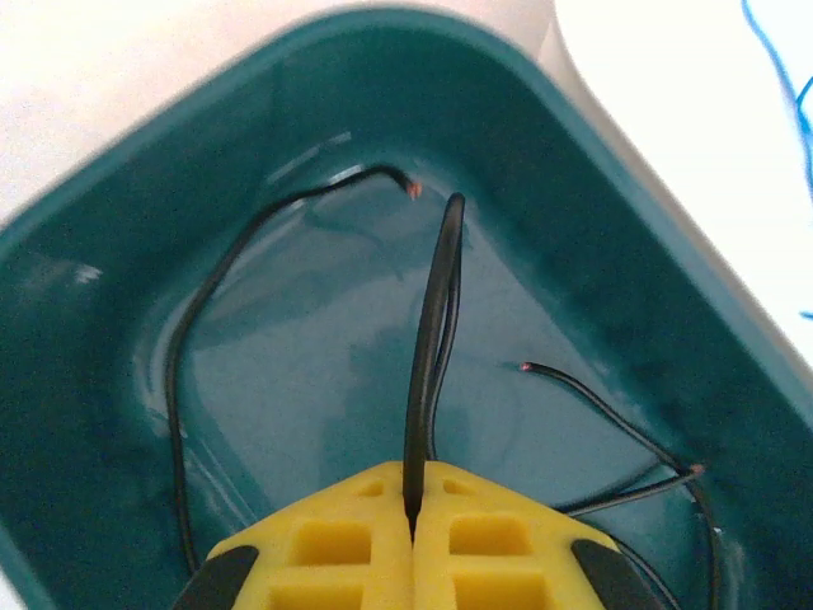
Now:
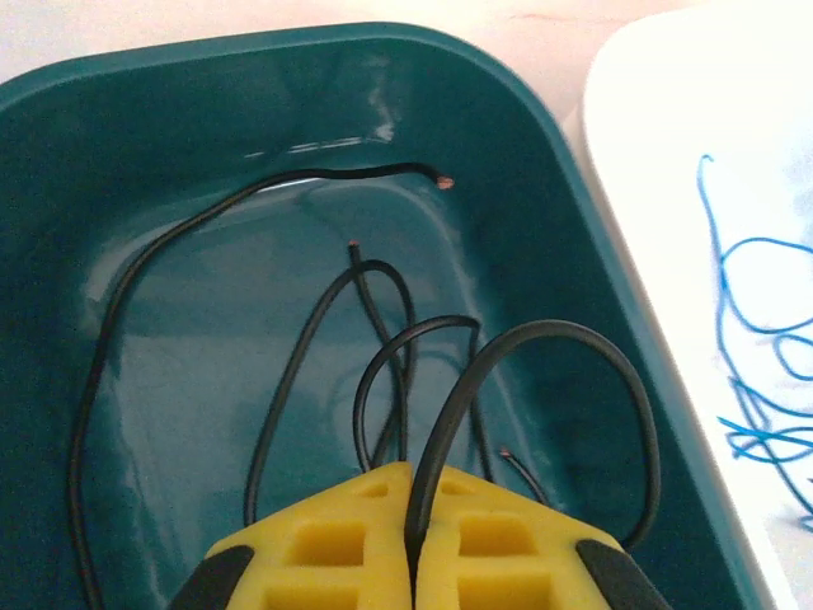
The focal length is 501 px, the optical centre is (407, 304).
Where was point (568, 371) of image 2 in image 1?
[630, 315]
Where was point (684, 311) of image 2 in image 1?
[759, 185]
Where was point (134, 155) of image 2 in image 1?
[125, 258]
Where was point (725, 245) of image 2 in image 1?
[799, 85]
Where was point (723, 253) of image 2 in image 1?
[798, 94]
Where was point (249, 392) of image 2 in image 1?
[319, 425]
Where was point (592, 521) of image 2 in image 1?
[702, 454]
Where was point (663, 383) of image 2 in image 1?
[738, 315]
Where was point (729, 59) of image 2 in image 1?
out of view
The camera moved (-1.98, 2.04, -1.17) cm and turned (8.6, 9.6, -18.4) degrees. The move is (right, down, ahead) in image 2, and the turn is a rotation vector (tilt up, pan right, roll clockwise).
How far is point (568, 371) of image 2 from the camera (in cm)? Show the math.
Match in image 1: (630, 315)
Lens distortion: small
With the camera's turn undone = (630, 315) rotated by (-8.6, -9.6, 18.4) degrees = (515, 442)
Parallax in y = 442 - 371 = 71 px
Pixels from centre = 442 - 304 = 138 px
Depth = (focal length × move down - pixels from centre × move ahead) / parallax = (501 × 2.04 - 138 × (-1.17)) / 71 = (1022.04 - (-161.46)) / 71 = 1183.5 / 71 = 16.7 cm
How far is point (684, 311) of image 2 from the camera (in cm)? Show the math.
Match in image 1: (759, 185)
Lens distortion: small
With the camera's turn undone = (759, 185) rotated by (-8.6, -9.6, 18.4) degrees = (650, 360)
Parallax in y = 360 - 311 = 49 px
Pixels from centre = 360 - 304 = 56 px
Depth = (focal length × move down - pixels from centre × move ahead) / parallax = (501 × 2.04 - 56 × (-1.17)) / 49 = (1022.04 - (-65.52)) / 49 = 1087.56 / 49 = 22.2 cm
